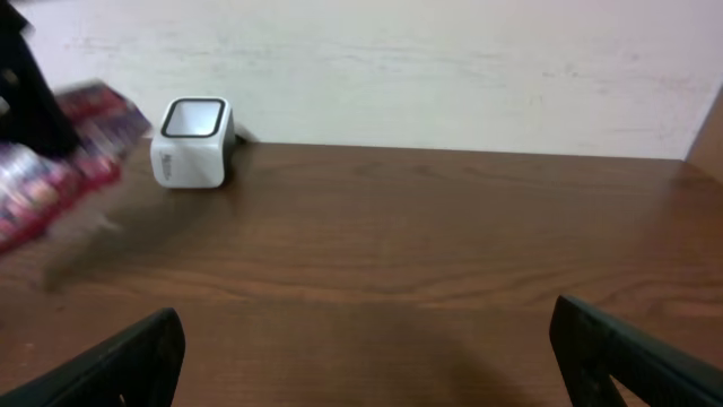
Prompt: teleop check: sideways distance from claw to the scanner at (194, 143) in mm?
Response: Left: 204mm.

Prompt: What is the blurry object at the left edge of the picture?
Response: a shiny red and pink packet

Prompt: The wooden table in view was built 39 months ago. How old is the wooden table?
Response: 39 months

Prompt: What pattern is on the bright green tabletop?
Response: The tabletop is brown, with wood grain

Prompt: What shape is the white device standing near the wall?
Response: It is a boxy, roughly cube-like shape with rounded corners.

